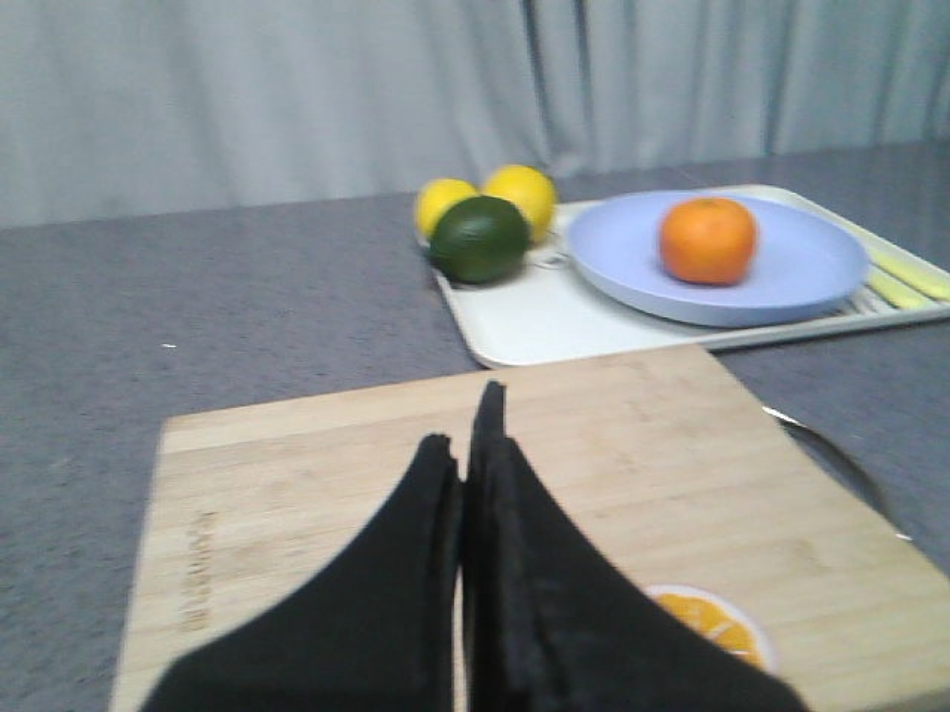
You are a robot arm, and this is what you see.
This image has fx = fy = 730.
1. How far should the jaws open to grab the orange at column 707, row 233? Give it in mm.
69
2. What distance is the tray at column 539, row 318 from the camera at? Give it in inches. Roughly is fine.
21
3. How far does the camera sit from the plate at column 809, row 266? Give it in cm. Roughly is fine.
59
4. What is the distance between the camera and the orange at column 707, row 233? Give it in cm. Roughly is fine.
53
